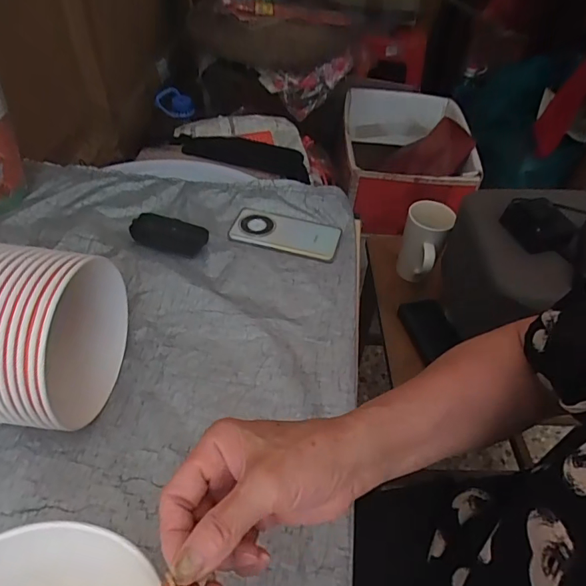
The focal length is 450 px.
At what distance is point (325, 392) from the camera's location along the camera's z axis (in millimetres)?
502

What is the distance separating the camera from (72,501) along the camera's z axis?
0.407m

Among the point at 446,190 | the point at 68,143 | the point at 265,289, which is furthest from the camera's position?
the point at 446,190

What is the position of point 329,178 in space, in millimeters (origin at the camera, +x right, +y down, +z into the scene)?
(96, -296, 1165)

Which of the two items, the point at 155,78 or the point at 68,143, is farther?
the point at 155,78

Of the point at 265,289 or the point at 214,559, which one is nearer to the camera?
the point at 214,559

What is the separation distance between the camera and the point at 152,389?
1.610 ft

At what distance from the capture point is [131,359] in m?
0.512

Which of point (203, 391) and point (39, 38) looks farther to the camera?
point (39, 38)

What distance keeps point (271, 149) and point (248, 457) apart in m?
0.918

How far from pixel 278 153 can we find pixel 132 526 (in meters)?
0.861

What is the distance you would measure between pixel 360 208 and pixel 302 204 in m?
0.662

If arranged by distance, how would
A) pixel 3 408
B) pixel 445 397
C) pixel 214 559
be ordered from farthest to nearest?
pixel 3 408 > pixel 445 397 > pixel 214 559

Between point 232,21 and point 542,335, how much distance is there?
1.190 metres

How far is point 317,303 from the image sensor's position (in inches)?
23.29

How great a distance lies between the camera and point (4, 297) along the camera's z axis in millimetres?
388

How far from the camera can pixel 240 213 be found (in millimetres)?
702

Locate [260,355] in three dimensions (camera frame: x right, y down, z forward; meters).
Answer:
(-0.038, 0.072, 0.523)

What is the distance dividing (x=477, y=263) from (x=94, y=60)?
0.971 metres

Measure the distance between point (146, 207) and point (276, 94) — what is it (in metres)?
0.694

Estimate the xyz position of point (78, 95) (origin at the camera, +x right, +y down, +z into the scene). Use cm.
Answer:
(-50.7, -46.7, 106.5)

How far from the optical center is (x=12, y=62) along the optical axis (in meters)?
0.975

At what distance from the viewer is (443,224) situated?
807 millimetres
